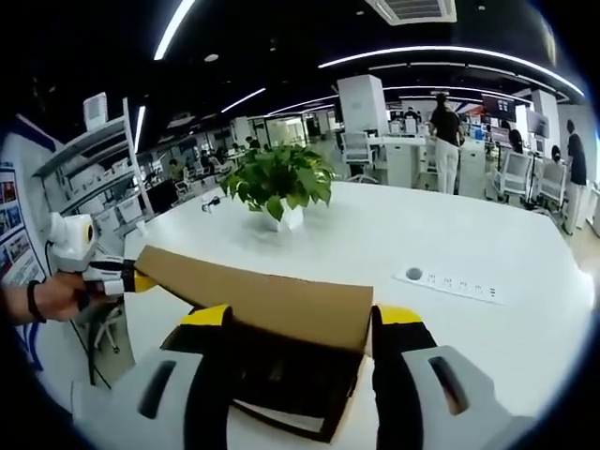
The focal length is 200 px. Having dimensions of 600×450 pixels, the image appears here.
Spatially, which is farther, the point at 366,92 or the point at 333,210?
the point at 366,92

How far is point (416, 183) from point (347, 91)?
3498 mm

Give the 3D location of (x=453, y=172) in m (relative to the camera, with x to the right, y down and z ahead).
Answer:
(1.944, -0.634, 1.914)

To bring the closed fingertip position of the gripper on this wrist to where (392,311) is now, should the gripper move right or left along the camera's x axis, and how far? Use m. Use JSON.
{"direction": "right", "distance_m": 0.038}

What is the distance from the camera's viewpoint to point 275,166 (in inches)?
21.01

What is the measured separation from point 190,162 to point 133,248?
221.28 inches

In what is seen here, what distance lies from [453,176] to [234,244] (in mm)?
2617

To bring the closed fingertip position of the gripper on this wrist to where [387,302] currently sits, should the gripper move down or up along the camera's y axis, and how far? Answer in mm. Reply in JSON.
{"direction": "down", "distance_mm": 107}

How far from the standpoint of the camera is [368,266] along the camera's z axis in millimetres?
456

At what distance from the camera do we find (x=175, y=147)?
5.04 metres

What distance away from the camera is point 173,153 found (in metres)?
5.04

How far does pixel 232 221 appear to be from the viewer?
34.09 inches

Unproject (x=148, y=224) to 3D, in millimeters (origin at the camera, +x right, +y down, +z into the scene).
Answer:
(-1138, 22, 1159)

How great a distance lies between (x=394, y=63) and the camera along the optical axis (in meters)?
3.17

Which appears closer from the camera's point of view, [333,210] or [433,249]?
[433,249]

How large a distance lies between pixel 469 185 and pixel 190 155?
6956 mm

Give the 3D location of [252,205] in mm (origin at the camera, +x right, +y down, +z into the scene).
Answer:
(-158, -52, 633)

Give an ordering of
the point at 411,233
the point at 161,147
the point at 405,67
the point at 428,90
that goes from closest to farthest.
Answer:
1. the point at 411,233
2. the point at 405,67
3. the point at 428,90
4. the point at 161,147

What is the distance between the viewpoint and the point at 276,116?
5.85m

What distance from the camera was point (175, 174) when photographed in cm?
508.7

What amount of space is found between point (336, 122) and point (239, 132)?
314.9 cm

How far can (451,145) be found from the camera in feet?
5.71

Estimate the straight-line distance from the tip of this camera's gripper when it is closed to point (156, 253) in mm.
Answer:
207

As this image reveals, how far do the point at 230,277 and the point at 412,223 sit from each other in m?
0.61

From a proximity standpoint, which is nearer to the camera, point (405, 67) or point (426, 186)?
point (426, 186)

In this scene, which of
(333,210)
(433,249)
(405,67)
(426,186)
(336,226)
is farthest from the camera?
(405,67)

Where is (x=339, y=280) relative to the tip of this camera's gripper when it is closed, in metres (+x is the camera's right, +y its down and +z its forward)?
(0.078, 0.080, 0.307)
